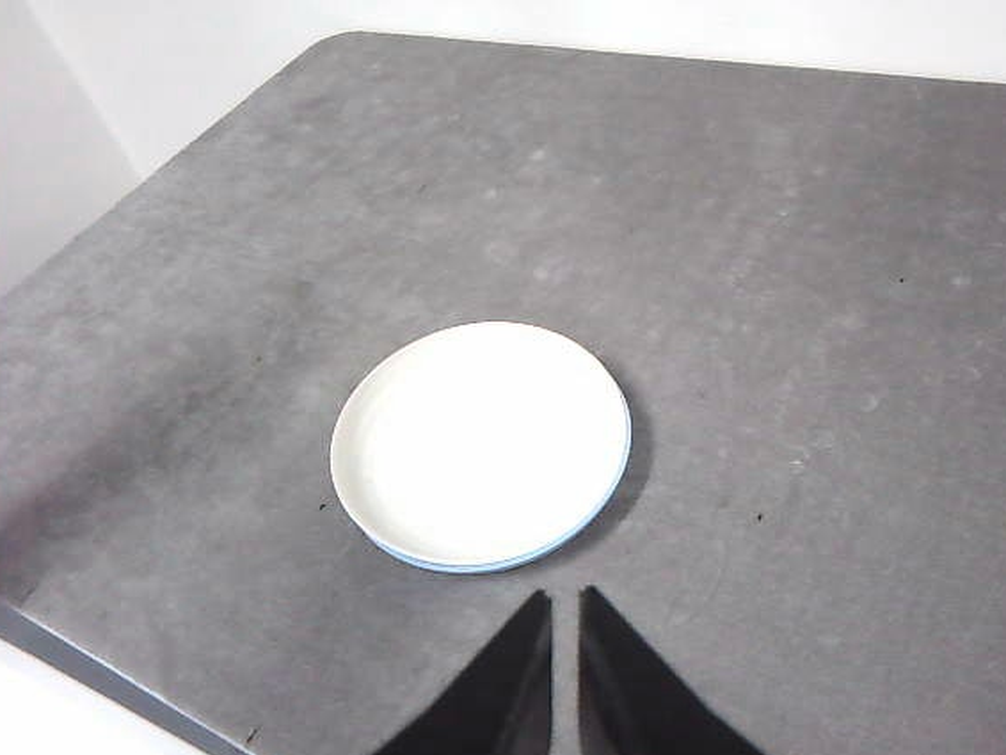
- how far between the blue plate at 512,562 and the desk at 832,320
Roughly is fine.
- approximately 30 cm
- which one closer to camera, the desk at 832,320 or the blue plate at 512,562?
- the blue plate
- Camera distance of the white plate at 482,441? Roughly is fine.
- approximately 56 cm
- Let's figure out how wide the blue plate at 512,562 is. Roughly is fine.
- approximately 20 cm
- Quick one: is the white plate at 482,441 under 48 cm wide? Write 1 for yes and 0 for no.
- 1
